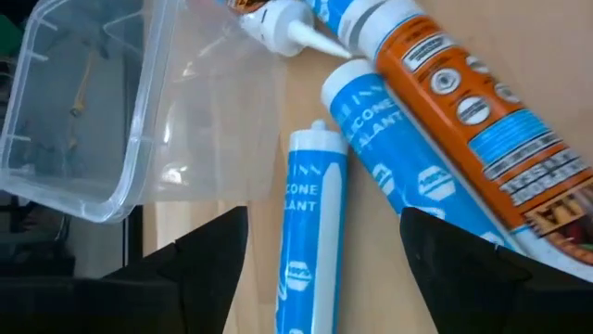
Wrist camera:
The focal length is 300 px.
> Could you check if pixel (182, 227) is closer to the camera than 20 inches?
Yes
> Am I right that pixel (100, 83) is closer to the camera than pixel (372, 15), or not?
No
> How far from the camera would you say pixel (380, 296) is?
9.3 inches
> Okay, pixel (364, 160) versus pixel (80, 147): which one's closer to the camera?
Pixel (364, 160)
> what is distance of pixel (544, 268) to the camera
2.5 inches
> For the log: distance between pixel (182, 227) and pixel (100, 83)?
8.3 inches
